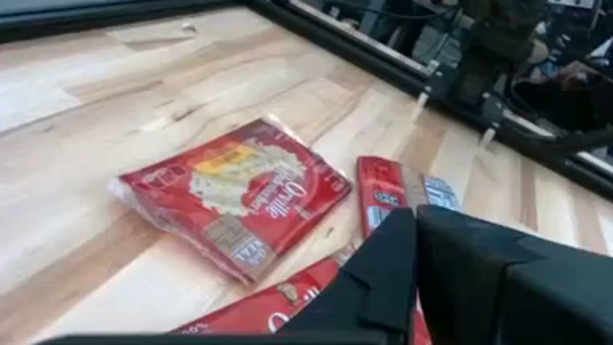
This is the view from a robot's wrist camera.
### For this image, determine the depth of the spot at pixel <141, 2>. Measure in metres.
0.606 metres

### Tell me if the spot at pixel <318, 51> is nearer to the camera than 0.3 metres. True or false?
false

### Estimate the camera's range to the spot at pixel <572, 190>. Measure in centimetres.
71.4 centimetres

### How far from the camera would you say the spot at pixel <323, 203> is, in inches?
16.4 inches

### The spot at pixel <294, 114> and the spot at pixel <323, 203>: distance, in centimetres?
18.2 centimetres

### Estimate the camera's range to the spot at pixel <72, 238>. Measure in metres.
0.316 metres

